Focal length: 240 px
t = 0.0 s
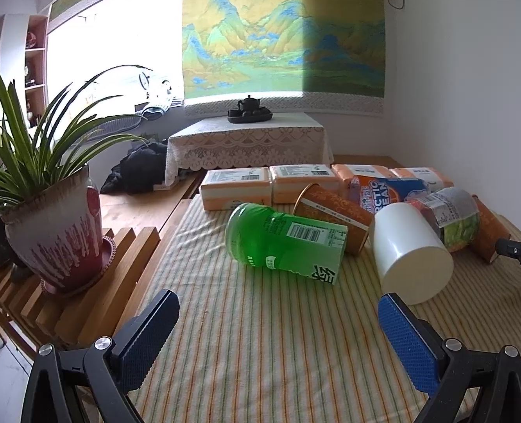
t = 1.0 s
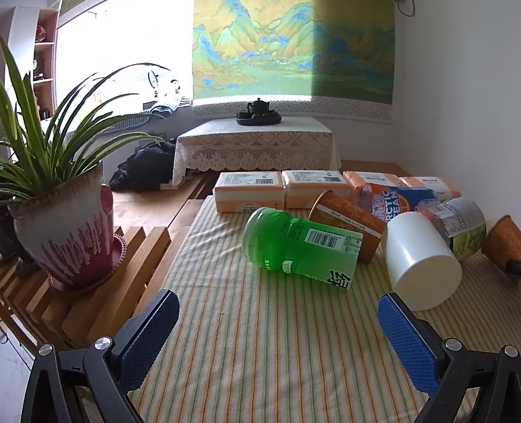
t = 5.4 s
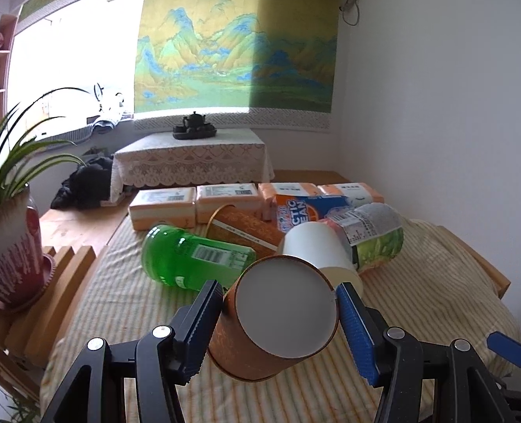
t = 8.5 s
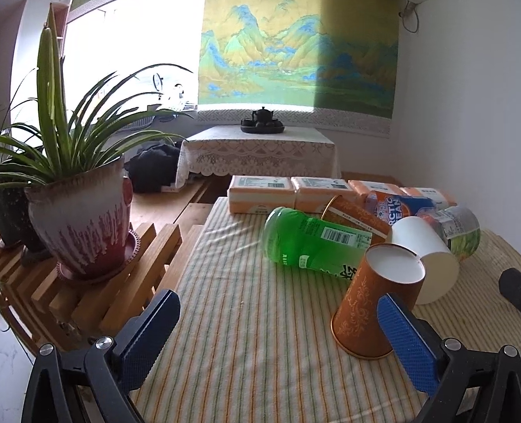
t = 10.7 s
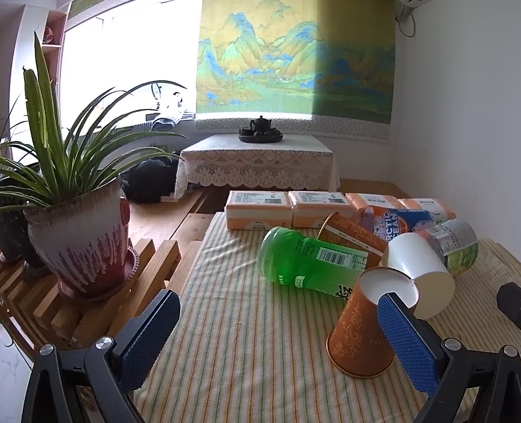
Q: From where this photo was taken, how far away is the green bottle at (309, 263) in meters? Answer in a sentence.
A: The distance between the lens and the green bottle at (309, 263) is 0.246 meters.
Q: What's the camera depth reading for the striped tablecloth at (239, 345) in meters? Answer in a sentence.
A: The distance between the lens and the striped tablecloth at (239, 345) is 0.204 meters.
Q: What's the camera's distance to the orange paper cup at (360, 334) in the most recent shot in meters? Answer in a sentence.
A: Along the camera's viewing axis, the orange paper cup at (360, 334) in the most recent shot is 0.155 meters out.
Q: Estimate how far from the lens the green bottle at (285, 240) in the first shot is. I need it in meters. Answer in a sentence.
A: From where the picture was taken, the green bottle at (285, 240) in the first shot is about 0.220 meters away.
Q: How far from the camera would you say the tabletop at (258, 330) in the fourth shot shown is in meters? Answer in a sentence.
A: The range from the camera to the tabletop at (258, 330) in the fourth shot shown is 0.201 meters.
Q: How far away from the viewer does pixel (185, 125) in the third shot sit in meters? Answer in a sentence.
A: Pixel (185, 125) in the third shot sits 1.175 meters from the camera.
